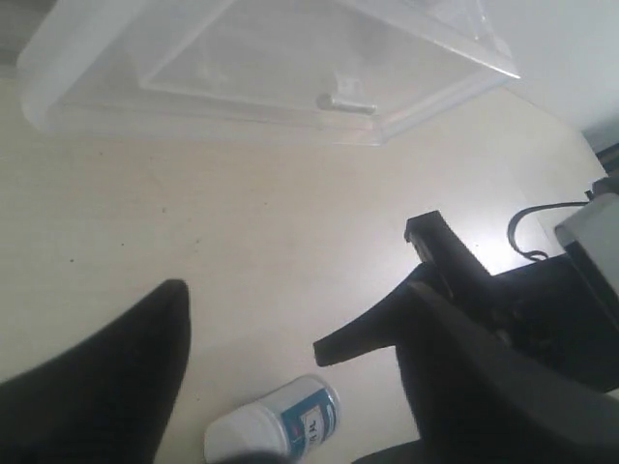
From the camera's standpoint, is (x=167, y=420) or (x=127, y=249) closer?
(x=167, y=420)

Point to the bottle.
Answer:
(280,426)

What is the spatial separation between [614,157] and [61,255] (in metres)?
2.270

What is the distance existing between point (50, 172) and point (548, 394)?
0.257 metres

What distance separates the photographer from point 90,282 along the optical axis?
0.790 ft

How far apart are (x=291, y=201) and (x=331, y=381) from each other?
0.457 ft

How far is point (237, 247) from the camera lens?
0.318 metres

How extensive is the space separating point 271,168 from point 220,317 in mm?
142

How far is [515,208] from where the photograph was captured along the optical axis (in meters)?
0.755

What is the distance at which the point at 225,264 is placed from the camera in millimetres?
305

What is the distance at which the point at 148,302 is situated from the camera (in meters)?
0.103

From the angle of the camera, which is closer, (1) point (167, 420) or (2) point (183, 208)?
(1) point (167, 420)

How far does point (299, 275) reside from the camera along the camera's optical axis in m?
0.346

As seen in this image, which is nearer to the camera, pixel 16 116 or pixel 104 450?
pixel 104 450

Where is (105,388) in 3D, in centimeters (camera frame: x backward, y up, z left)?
(-7.1, -2.6, 3.0)

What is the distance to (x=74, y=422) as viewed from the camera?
60mm

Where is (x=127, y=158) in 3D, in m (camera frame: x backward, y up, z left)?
(-0.293, 0.032, 0.111)

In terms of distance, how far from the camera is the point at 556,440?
5.6cm
